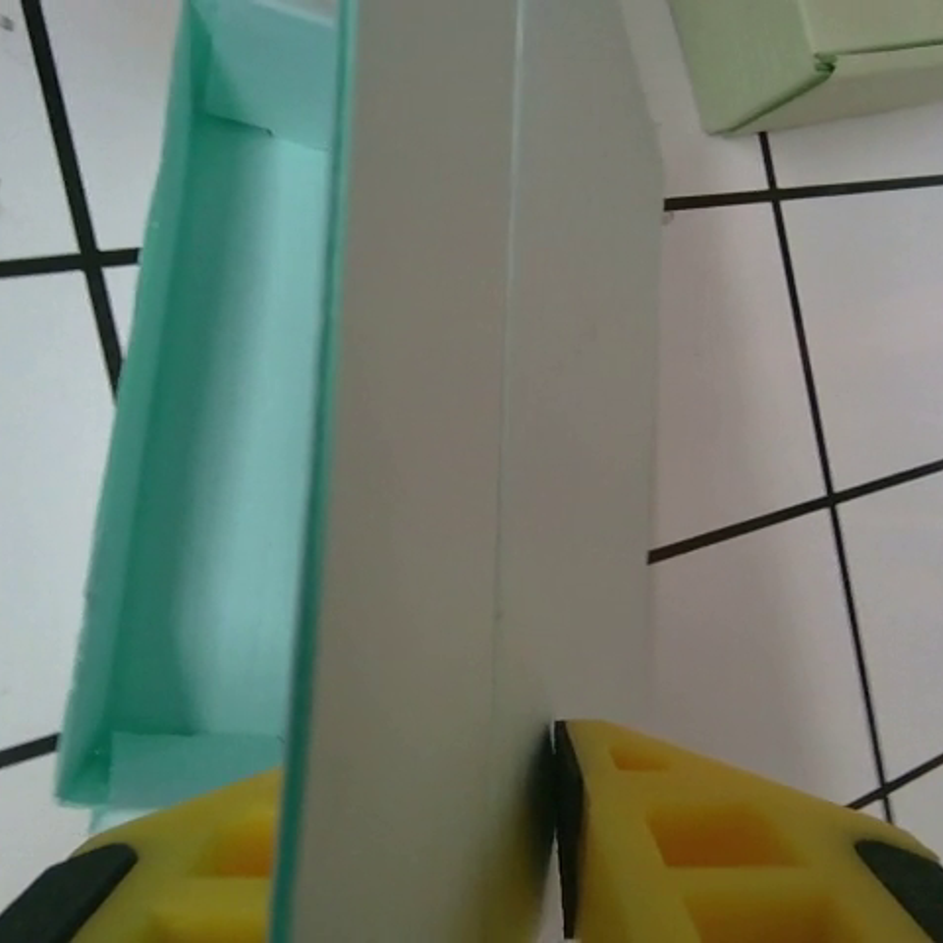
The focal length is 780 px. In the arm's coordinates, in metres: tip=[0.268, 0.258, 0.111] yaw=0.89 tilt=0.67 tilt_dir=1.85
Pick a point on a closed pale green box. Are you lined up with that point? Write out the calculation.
Closed pale green box: at (847, 48)
Going straight down, the gripper lands at: (310, 655)
Offset right in the picture ≈ 0.131 m
Offset up in the picture ≈ 0.155 m
Picture right, in the arm's axes = (cos(yaw), sin(yaw)) = (cos(0.89), sin(0.89)) = (0.629, 0.777)
Picture up, in the arm's axes = (-sin(yaw), cos(yaw)) = (-0.777, 0.629)
Move = offset right × picture right + offset up × picture up = 0.131 × (0.629, 0.777) + 0.155 × (-0.777, 0.629) = (-0.038, 0.199) m
New position = tip + move = (0.268, 0.258) + (-0.038, 0.199) = (0.230, 0.457) m
Length of the move = √((-0.038)² + 0.199²) = 0.203 m
Lined up (within 0.02 m)? 0.203 ≥ 0.02, so no
